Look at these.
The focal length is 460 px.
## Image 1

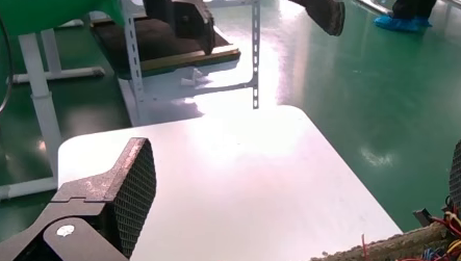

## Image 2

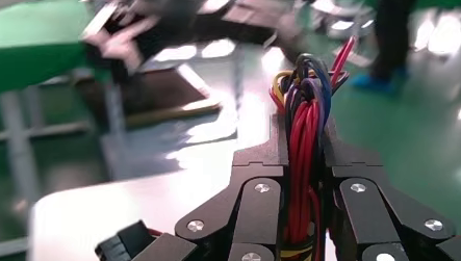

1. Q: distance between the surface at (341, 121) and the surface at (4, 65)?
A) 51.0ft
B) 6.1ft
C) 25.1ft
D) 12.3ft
B) 6.1ft
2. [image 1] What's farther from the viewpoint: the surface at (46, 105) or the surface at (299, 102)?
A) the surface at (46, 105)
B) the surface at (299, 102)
B) the surface at (299, 102)
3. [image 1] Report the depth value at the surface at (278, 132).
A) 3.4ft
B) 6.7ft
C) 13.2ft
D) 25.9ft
A) 3.4ft
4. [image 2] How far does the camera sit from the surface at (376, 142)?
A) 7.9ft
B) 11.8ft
A) 7.9ft
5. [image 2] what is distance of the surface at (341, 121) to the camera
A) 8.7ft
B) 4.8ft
A) 8.7ft
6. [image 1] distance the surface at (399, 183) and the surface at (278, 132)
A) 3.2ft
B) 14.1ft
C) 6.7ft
A) 3.2ft
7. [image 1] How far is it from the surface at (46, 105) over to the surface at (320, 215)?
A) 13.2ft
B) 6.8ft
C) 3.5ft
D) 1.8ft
C) 3.5ft
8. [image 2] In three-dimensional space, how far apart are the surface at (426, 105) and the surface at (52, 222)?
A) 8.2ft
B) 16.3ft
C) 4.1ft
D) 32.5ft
A) 8.2ft
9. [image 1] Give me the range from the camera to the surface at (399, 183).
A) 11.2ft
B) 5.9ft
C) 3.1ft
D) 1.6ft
B) 5.9ft
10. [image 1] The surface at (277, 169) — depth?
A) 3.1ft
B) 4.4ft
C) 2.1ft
A) 3.1ft
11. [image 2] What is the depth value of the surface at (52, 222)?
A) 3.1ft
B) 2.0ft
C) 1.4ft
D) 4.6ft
A) 3.1ft
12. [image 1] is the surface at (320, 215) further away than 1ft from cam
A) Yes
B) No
A) Yes
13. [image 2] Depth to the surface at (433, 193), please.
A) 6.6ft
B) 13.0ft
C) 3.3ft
A) 6.6ft
